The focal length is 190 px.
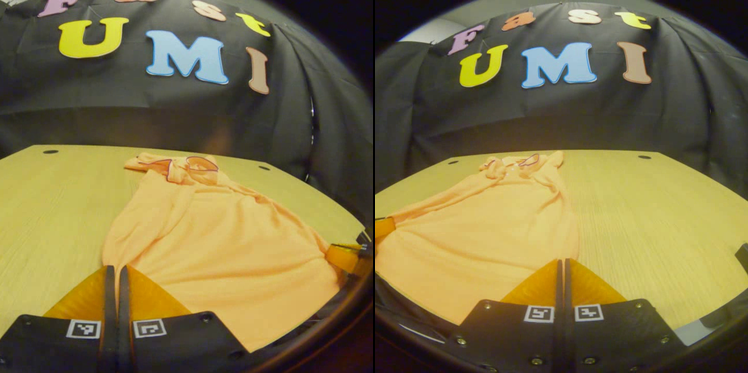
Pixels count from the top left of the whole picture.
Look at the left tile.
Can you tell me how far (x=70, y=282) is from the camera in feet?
0.396

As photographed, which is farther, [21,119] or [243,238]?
[21,119]

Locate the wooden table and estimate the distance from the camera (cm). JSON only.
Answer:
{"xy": [5, 225], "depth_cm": 15.3}

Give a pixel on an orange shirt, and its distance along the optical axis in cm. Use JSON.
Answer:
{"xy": [213, 242], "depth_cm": 21.5}

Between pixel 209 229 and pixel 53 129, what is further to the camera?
pixel 53 129

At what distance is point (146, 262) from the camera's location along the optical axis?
16.1 centimetres

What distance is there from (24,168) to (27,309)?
1.428 feet

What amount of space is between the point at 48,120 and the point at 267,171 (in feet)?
3.289

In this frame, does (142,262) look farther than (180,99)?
No

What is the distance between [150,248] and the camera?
182 mm

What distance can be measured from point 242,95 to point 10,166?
1008mm

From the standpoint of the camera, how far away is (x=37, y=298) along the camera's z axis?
8.9cm

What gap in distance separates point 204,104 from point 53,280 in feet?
2.818

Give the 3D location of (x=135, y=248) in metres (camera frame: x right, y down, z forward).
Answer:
(-0.047, 0.071, 0.171)

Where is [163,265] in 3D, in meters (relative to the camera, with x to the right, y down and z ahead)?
(-0.017, 0.085, 0.162)

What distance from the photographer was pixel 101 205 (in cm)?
27.0

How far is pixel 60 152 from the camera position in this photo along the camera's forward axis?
53.5 centimetres

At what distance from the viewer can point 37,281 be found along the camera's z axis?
4.22 inches

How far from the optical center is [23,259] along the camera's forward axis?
0.398 feet
